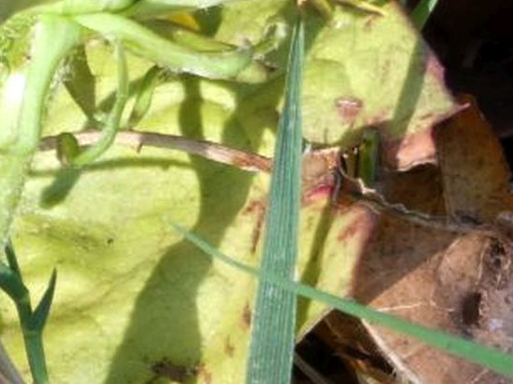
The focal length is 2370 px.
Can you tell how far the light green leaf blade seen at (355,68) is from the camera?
It's roughly 15.0 cm from the lens.

